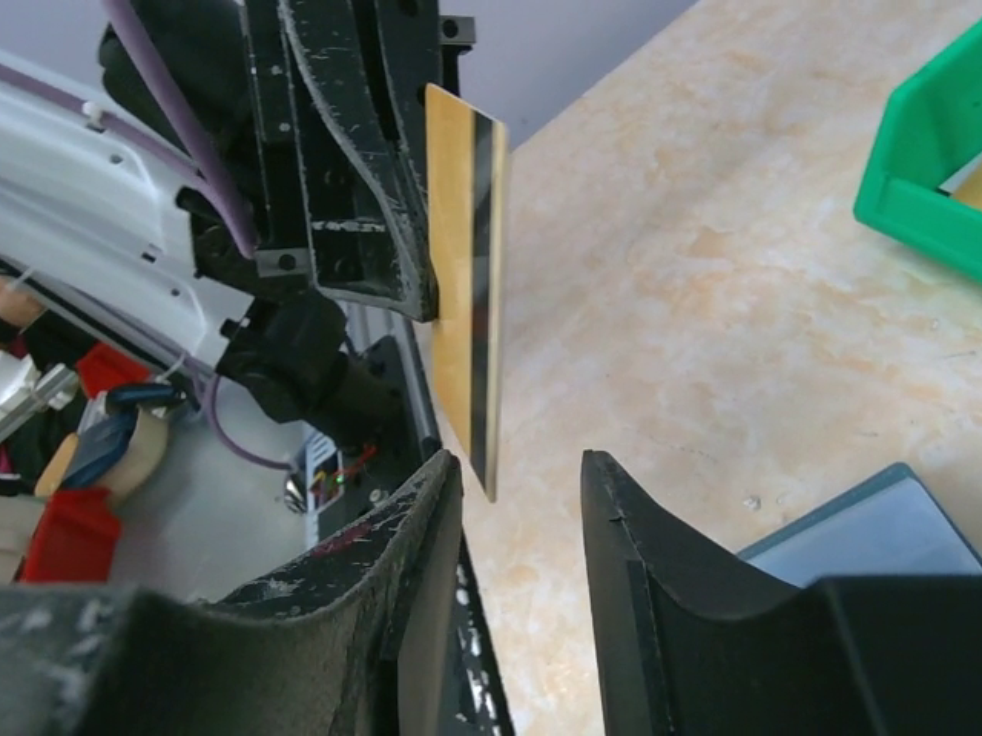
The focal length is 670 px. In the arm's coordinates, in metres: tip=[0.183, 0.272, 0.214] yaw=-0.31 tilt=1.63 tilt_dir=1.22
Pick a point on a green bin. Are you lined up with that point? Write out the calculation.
Green bin: at (955, 108)
Spot straight below the gripper: (524, 463)
Gap right in the image ≈ 0.173 m
Gap up in the image ≈ 0.243 m
Image right, in the arm's axes = (cos(yaw), sin(yaw)) = (cos(-0.31), sin(-0.31)) = (0.952, -0.305)
Image up, in the arm's axes = (-sin(yaw), cos(yaw)) = (0.305, 0.952)
Move = gap right * image right + gap up * image up = 0.173 * (0.952, -0.305) + 0.243 * (0.305, 0.952) = (0.239, 0.179) m
New position = tip + move = (0.183, 0.272) + (0.239, 0.179) = (0.422, 0.451) m
Distance to move = sqrt(0.239^2 + 0.179^2) = 0.299 m
Lined up (within 0.02 m)? 0.299 >= 0.02, so no
